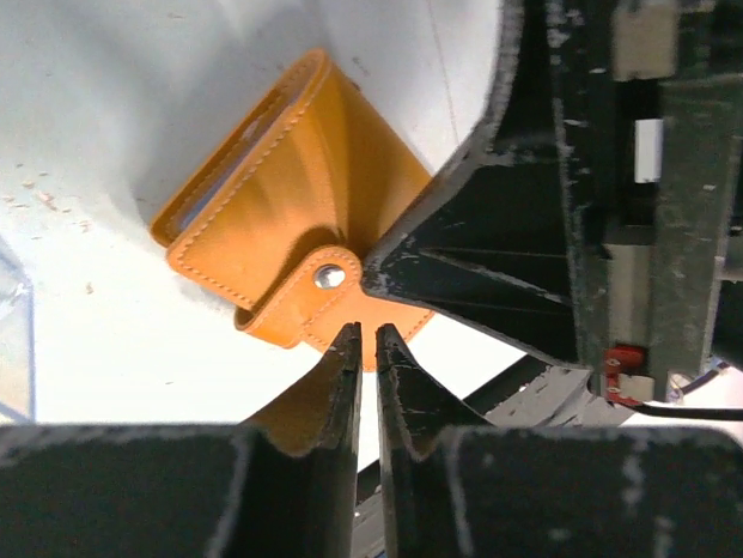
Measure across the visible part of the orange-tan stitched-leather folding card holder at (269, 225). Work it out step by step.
True size ≈ 8.3 cm
Edge pixels: (237, 325), (403, 145)
Size in pixels = sqrt((403 - 237)^2 + (325 - 145)^2) = 245 px
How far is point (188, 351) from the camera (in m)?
0.181
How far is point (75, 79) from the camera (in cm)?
12.9
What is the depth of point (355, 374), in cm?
10.6
